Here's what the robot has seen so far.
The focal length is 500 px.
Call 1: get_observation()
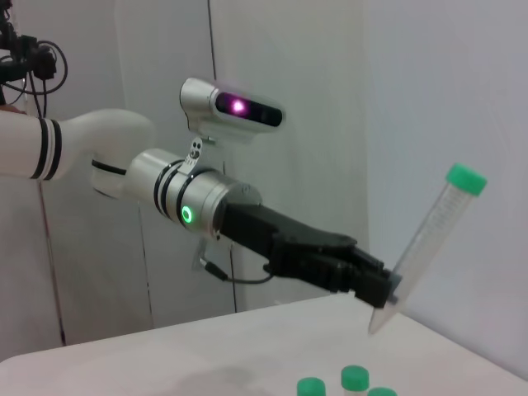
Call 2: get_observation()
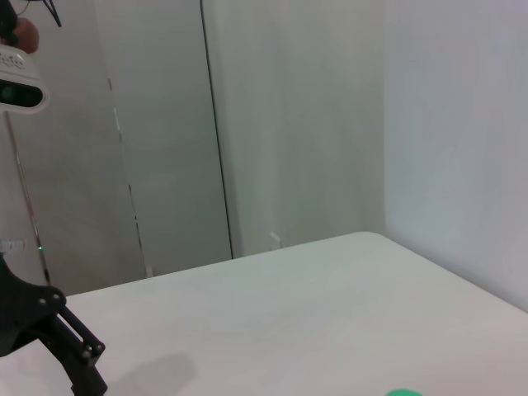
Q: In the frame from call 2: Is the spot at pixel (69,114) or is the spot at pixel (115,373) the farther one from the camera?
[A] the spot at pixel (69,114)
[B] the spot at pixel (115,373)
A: A
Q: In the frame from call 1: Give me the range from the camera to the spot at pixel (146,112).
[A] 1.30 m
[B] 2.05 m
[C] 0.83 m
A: B
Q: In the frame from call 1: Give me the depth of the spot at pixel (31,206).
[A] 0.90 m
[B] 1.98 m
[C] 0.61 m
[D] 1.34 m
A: B
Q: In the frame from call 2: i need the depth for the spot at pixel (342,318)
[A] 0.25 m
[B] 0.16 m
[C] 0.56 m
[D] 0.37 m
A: C
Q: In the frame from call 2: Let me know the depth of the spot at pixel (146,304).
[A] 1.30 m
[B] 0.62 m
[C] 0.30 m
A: B
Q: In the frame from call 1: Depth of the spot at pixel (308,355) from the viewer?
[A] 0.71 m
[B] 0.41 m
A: A
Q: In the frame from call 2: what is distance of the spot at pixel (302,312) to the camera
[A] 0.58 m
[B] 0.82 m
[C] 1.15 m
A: A
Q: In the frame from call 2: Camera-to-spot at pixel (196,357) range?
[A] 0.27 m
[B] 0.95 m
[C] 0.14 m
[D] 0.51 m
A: D
